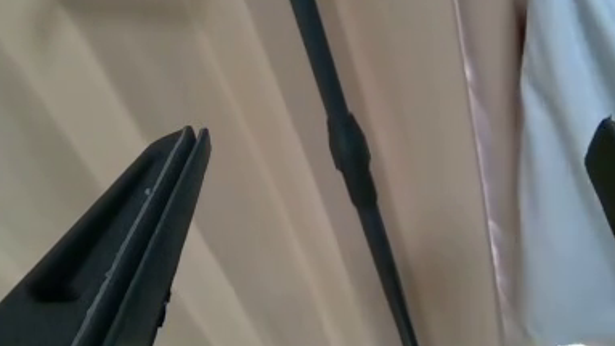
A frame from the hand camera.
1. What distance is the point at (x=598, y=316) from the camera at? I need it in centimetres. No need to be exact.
84 centimetres
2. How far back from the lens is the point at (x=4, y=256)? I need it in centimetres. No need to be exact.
81 centimetres
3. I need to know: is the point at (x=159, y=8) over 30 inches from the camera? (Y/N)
N
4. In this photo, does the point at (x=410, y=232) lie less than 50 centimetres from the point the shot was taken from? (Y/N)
N
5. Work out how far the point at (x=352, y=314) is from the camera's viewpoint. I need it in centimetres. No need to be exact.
92 centimetres
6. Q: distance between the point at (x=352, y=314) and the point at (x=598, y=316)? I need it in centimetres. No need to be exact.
42 centimetres
